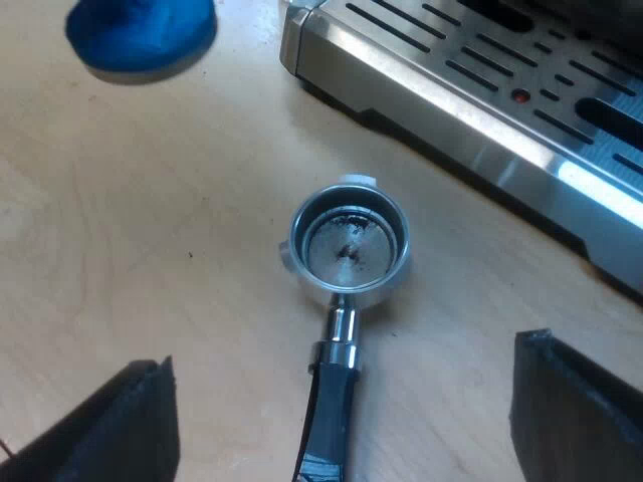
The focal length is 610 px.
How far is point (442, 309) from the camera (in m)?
0.346
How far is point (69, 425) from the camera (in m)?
0.080
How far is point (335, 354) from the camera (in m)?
0.295
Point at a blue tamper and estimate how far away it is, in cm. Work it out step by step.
Pixel: (140, 35)
Edges: (67, 36), (214, 36)
Apparent span = 214 - 67 = 147 px
Actual span ~ 4.7 cm
Depth = focal length * actual span / apparent span = 610 * 4.7 / 147 = 19.5 cm
